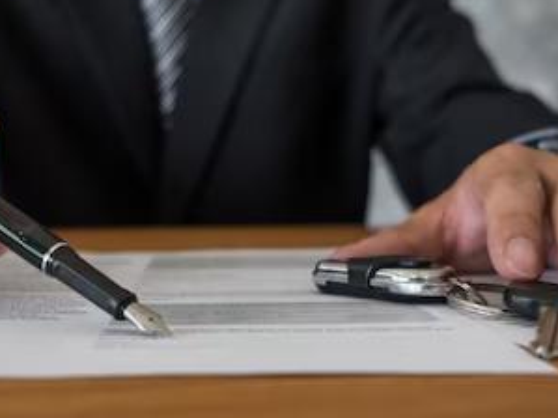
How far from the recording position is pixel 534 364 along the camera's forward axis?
1.11 feet

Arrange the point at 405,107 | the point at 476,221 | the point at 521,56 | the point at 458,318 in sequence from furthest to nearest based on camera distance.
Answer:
the point at 521,56 > the point at 405,107 > the point at 476,221 > the point at 458,318

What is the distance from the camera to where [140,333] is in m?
0.38

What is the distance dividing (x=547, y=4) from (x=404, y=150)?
154 centimetres

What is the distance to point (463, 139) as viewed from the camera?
91 cm

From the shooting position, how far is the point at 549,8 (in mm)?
2433

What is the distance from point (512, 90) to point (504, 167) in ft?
1.44

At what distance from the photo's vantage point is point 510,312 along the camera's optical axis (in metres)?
0.42

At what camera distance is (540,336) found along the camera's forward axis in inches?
14.3

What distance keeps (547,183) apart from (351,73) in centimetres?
69

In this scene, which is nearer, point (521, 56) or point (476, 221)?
point (476, 221)

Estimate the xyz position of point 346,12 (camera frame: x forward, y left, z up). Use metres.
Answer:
(1.19, -0.09, 0.27)

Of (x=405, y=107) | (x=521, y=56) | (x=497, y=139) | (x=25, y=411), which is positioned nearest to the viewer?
(x=25, y=411)

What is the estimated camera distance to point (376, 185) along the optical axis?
246cm

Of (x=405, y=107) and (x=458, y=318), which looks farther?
(x=405, y=107)

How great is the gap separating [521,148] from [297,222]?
25.6 inches

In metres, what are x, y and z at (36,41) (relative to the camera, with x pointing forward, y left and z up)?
(1.11, 0.31, 0.21)

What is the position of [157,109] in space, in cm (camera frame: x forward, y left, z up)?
(112, 16, 13)

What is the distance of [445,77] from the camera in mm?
1060

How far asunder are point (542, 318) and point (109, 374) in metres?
0.18

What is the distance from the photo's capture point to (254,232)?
0.86 meters

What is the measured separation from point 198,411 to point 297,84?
2.99 feet

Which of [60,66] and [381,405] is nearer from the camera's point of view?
[381,405]
